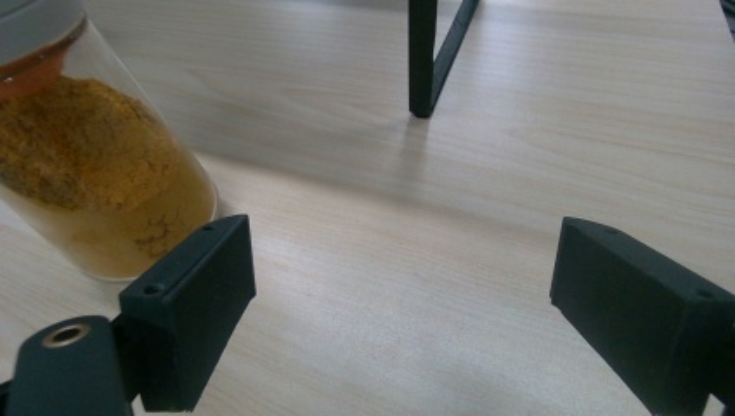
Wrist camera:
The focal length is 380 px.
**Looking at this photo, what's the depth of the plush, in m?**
I can't find the plush in this picture.

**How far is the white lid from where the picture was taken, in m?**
0.087 m

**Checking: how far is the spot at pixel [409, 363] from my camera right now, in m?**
0.130 m

